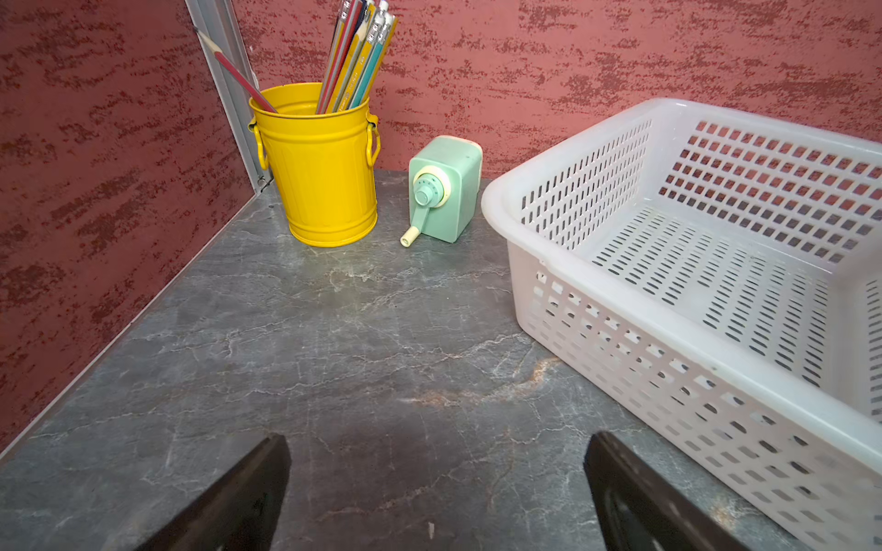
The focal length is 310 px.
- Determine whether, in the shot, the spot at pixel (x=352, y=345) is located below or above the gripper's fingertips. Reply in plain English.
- The spot at pixel (x=352, y=345) appears above the gripper's fingertips in the shot.
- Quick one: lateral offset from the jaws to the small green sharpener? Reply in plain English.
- That's 7mm to the right.
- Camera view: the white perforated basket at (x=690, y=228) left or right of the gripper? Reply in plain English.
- I'd say right.
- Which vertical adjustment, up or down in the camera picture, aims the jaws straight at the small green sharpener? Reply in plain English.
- Camera frame says up.
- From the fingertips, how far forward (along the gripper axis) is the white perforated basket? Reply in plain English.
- That'd be 269mm.
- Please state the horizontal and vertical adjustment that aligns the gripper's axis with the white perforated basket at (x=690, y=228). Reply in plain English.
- Go 284mm to the right and 27mm down.
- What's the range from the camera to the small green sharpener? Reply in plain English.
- Roughly 270mm.
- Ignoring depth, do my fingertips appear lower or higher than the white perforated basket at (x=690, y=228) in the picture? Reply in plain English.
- In the picture, the fingertips appear lower than the white perforated basket at (x=690, y=228).
